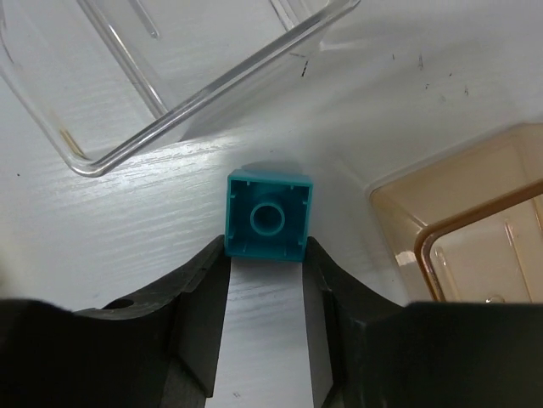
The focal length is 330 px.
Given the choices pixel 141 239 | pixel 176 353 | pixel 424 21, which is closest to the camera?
pixel 176 353

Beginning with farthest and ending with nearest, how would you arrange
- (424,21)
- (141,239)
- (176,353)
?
(141,239) → (424,21) → (176,353)

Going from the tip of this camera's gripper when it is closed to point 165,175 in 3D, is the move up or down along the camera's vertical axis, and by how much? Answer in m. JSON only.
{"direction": "up", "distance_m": 0.030}

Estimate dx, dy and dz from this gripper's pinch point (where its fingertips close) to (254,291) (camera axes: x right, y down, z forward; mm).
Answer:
(-6, 23, 7)

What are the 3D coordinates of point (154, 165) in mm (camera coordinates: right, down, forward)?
(-54, -16, 143)

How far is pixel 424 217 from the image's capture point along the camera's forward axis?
0.483 feet

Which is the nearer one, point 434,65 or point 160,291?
point 160,291

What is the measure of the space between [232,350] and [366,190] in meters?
0.101

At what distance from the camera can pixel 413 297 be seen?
15.7cm

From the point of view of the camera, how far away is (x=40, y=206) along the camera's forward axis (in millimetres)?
148

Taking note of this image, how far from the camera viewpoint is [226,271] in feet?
0.433

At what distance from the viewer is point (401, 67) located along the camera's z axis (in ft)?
0.440

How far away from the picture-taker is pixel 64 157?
0.143 meters

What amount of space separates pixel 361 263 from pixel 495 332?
4.85 inches

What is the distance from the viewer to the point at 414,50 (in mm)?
133

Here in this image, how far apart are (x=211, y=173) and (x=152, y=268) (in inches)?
2.09

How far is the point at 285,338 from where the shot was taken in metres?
0.162

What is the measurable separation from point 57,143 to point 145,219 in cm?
4.9

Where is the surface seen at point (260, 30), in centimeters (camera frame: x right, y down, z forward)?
(-0.8, -6.8, 13.1)

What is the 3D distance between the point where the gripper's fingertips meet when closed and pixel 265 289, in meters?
0.023

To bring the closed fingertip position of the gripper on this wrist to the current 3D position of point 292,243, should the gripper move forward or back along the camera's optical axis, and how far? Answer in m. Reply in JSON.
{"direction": "back", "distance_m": 0.018}

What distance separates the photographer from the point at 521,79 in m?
0.135

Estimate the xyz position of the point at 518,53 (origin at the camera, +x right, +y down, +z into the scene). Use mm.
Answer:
(97, -60, 133)

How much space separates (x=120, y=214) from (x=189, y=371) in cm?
9.0

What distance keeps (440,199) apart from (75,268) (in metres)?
0.169

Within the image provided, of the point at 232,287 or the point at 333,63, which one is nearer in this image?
the point at 333,63

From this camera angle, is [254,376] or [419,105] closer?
[419,105]
